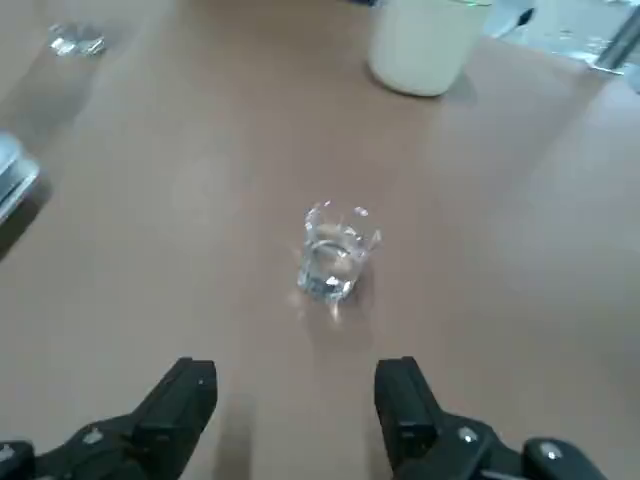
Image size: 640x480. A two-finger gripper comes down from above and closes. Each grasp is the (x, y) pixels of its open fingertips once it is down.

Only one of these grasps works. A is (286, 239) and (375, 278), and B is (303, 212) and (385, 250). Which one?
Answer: A

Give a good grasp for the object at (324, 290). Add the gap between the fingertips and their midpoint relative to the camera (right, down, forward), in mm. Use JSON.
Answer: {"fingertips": [[290, 235], [374, 271]], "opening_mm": 73, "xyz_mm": [7, 7, 311]}

